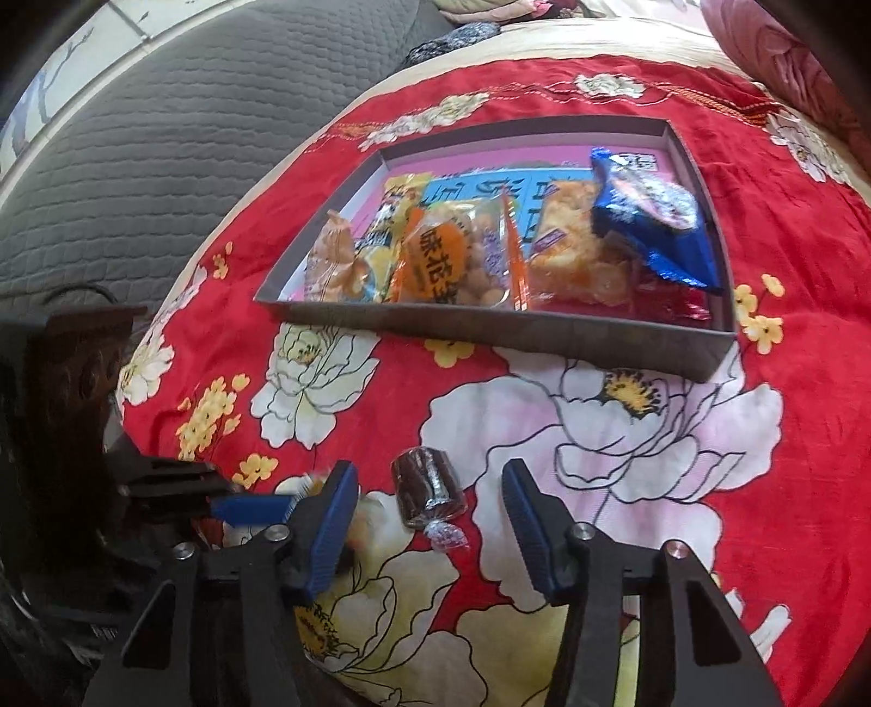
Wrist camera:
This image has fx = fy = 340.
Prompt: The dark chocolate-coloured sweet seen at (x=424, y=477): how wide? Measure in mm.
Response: ~25 mm

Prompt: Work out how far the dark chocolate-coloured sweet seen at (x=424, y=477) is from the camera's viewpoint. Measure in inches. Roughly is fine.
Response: ~5 in

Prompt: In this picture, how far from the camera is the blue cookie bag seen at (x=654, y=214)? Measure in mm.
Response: ~96 mm

